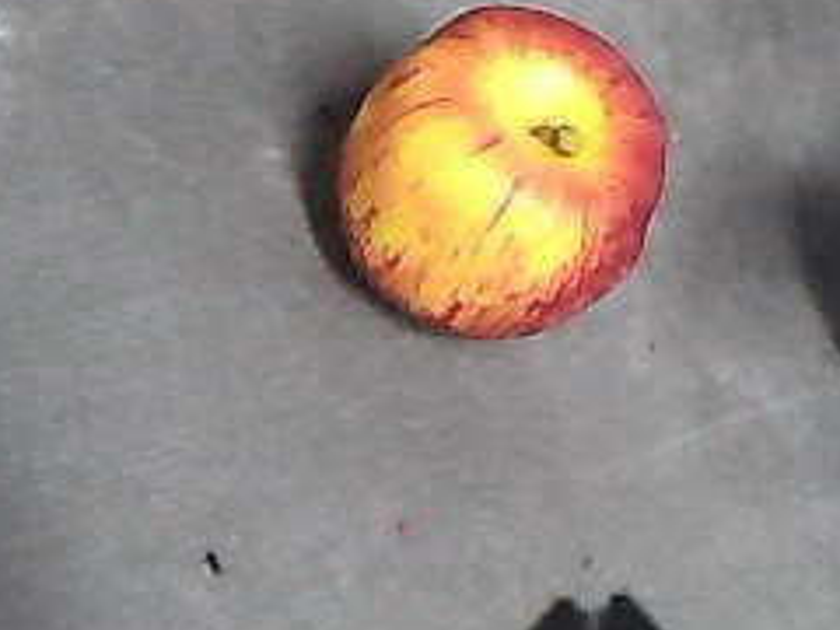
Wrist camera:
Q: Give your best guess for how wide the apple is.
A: 7.0 centimetres
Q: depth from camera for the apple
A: 34.7 centimetres
